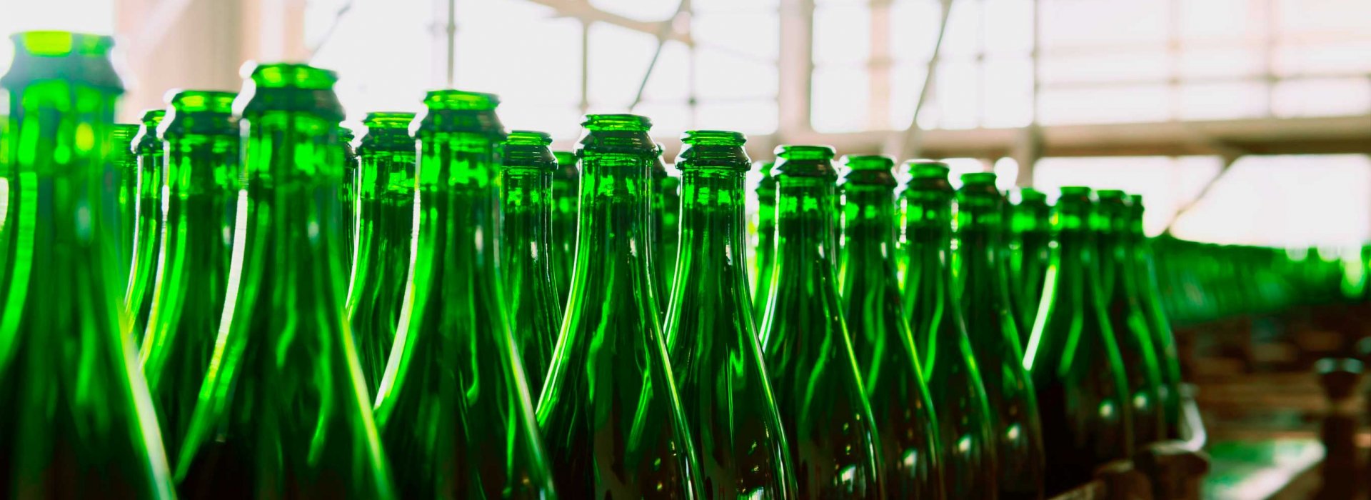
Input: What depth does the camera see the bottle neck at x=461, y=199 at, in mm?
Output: Roughly 677 mm from the viewpoint.
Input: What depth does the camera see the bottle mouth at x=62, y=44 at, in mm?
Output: Roughly 571 mm from the viewpoint.
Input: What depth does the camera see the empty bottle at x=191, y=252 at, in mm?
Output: Roughly 728 mm from the viewpoint.
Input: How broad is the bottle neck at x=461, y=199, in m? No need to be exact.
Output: I'd estimate 0.03 m.
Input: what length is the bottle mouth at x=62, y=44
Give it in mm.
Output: around 31 mm
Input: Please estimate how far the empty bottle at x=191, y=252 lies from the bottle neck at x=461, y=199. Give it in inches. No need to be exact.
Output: The distance is about 5 in.
